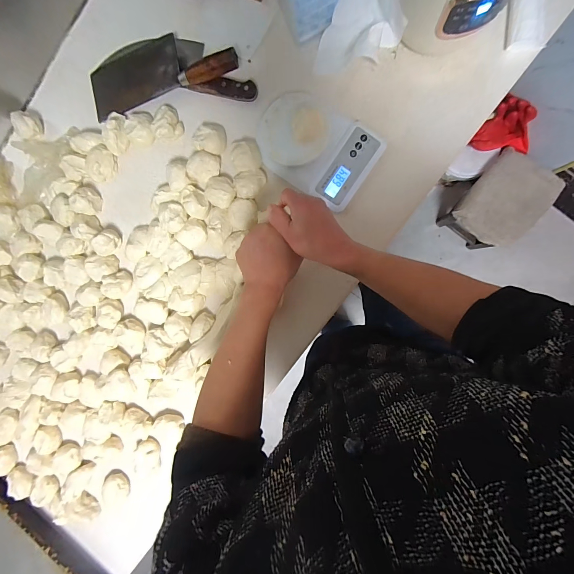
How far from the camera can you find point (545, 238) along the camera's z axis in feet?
4.233

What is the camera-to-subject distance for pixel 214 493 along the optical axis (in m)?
0.260

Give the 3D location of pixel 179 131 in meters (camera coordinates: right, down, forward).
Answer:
(-0.197, -0.285, 0.541)

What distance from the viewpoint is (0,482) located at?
623 mm

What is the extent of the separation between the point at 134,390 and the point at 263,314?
0.376 metres

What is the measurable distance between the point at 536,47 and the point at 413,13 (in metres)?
0.211

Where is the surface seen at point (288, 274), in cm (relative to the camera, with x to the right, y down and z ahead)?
(0.2, -1.6, 38.1)

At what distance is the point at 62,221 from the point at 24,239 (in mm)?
92

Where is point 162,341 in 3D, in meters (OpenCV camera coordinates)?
(-0.232, 0.100, 0.550)

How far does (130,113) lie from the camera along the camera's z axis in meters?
0.559

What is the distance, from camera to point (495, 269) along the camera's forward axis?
1.456m

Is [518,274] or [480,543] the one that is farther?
[518,274]

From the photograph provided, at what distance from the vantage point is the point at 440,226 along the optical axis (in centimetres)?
127.7

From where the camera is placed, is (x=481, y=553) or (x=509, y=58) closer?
(x=481, y=553)

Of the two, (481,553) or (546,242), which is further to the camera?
(546,242)

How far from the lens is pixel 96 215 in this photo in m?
0.580

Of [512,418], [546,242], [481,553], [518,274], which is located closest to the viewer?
[481,553]

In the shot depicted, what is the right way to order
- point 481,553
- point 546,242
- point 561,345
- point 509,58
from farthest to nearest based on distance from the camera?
point 546,242, point 509,58, point 561,345, point 481,553

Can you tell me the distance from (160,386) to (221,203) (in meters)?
0.365

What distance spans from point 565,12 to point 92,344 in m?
0.991

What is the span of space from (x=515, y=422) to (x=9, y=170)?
0.874m

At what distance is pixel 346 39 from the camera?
0.509m

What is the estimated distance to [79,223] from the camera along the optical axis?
55.3 cm
